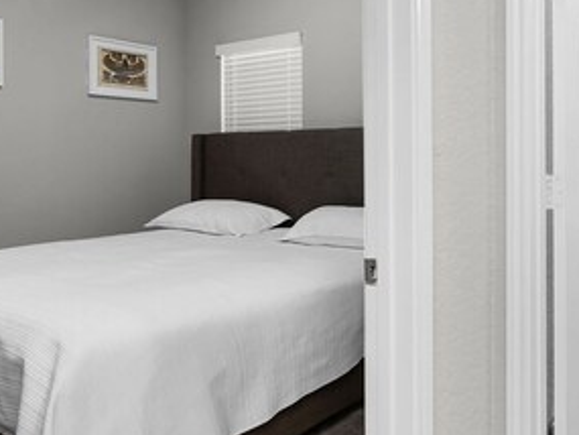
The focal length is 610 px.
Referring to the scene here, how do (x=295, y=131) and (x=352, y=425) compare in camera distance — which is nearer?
(x=352, y=425)

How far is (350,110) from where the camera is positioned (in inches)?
159

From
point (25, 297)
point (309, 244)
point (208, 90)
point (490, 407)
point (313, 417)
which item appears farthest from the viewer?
point (208, 90)

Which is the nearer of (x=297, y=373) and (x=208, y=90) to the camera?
(x=297, y=373)

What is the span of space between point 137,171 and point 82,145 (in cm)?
45

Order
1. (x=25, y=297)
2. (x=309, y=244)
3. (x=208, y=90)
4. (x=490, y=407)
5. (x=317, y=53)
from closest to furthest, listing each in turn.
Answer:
1. (x=490, y=407)
2. (x=25, y=297)
3. (x=309, y=244)
4. (x=317, y=53)
5. (x=208, y=90)

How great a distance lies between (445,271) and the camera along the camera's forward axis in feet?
4.43

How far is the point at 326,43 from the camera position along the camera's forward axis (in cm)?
411

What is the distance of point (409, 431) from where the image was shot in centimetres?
130

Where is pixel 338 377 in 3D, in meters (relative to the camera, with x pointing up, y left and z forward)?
(-0.68, -0.23, 2.70)

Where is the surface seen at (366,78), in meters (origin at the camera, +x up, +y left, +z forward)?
(0.30, -0.17, 1.30)

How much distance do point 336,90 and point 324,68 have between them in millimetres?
185

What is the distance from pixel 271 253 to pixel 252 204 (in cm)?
114

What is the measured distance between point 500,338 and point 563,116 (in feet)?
1.99

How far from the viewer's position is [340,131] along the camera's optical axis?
3912 mm

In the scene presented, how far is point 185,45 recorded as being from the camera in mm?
5071

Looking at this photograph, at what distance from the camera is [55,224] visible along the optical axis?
4478mm

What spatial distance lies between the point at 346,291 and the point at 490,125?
1349mm

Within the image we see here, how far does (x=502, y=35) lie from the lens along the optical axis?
1469 millimetres

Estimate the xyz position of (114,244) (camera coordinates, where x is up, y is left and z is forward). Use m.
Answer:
(-0.13, 0.89, 3.59)

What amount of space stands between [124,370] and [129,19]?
11.3 feet

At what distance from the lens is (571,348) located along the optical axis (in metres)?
1.56

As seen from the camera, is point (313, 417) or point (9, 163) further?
point (9, 163)
